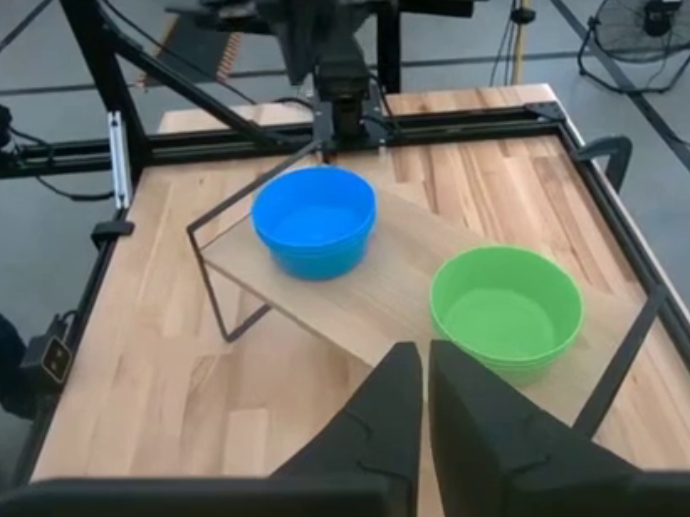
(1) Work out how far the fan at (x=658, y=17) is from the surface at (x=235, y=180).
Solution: 2.506m
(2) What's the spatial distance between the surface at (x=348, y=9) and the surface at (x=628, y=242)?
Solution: 0.486m
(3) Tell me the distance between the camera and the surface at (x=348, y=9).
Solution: 0.524m
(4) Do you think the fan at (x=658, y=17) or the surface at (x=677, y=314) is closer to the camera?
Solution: the surface at (x=677, y=314)
